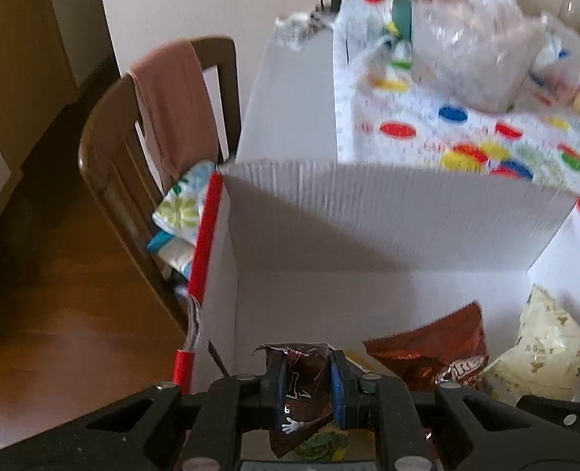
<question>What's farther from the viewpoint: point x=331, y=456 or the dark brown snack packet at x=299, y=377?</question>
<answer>point x=331, y=456</answer>
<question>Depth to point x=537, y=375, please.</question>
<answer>roughly 15.1 centimetres</answer>
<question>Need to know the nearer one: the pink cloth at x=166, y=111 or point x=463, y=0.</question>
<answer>point x=463, y=0</answer>
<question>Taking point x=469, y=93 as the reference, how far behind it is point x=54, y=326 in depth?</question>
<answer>roughly 58.8 centimetres</answer>
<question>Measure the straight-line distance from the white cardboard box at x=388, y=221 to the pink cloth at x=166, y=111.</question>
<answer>roughly 47.6 centimetres</answer>
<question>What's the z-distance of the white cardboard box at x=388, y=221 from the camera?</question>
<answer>roughly 24.9 centimetres</answer>
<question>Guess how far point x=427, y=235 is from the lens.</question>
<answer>roughly 25.8 centimetres</answer>
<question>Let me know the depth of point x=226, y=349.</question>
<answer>roughly 22.1 centimetres</answer>
